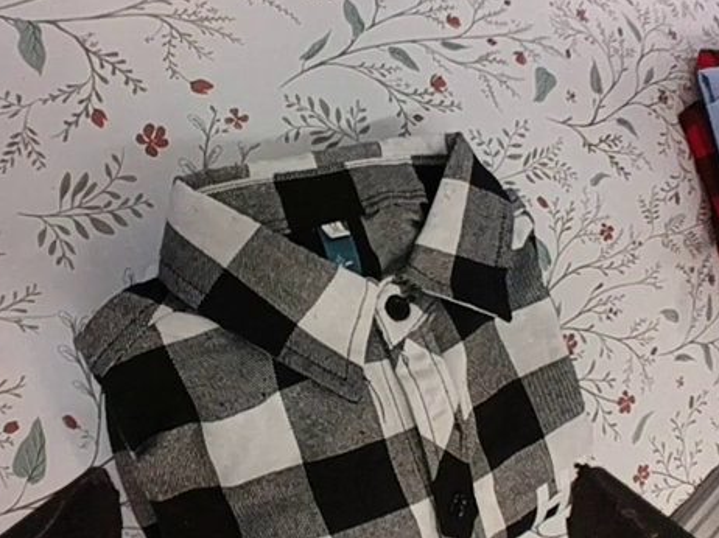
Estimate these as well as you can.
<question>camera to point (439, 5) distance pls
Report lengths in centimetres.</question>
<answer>It's about 32.2cm away.</answer>
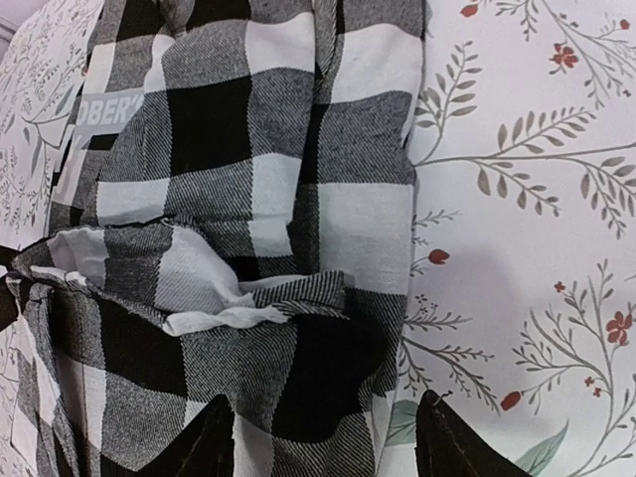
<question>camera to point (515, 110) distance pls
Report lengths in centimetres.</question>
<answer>It's about 11.1cm away.</answer>
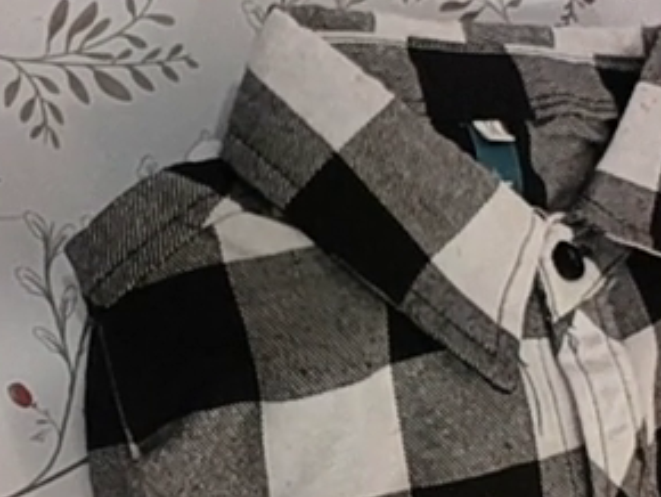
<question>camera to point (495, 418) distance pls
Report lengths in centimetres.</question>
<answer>It's about 20.3cm away.</answer>
